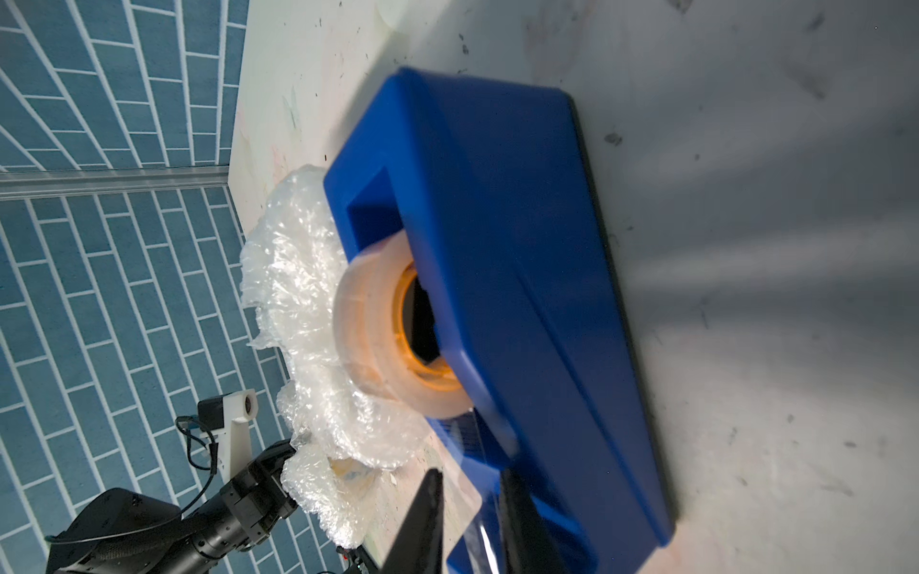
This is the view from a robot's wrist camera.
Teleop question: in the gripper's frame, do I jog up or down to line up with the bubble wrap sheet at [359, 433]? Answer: Go down.
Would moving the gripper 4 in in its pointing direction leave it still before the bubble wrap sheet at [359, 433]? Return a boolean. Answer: false
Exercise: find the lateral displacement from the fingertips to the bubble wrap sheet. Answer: Estimate: 2.1 in left.
